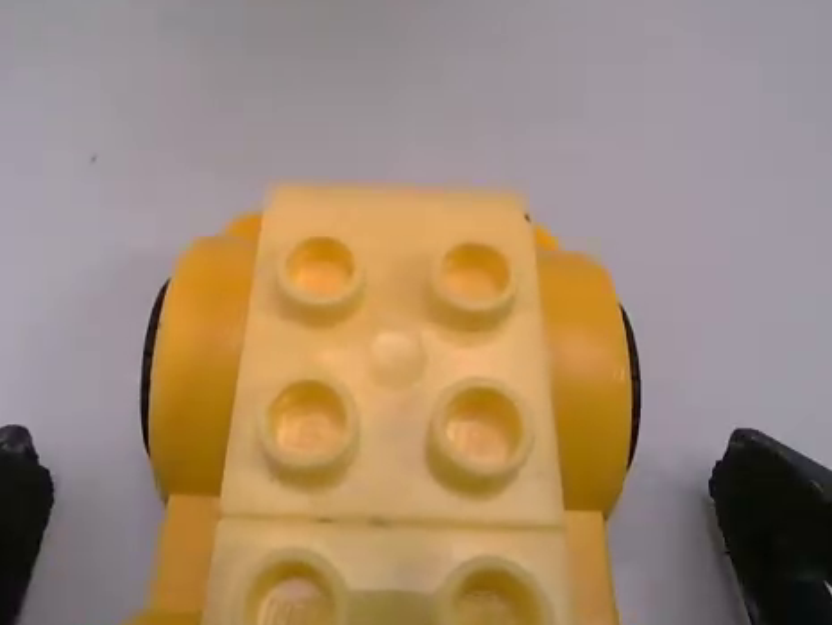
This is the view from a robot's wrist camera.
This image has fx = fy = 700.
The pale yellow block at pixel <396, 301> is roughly 31 mm across.
